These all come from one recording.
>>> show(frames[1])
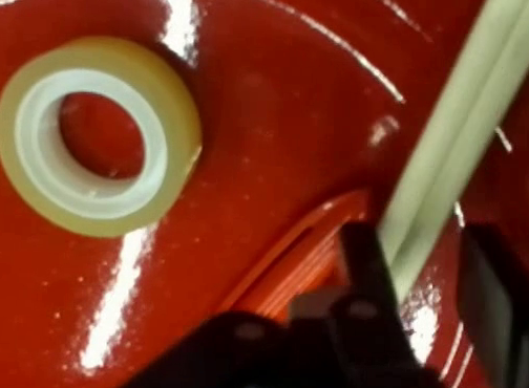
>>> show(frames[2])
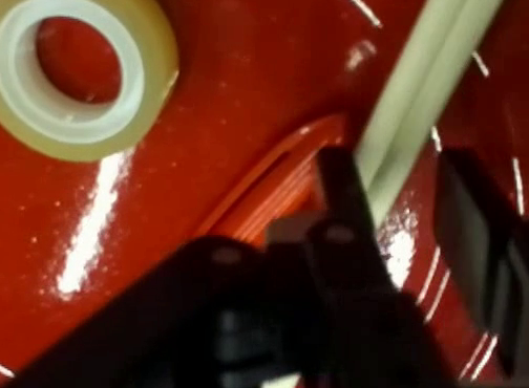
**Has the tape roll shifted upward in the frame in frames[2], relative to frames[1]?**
yes

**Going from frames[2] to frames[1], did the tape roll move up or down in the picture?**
down

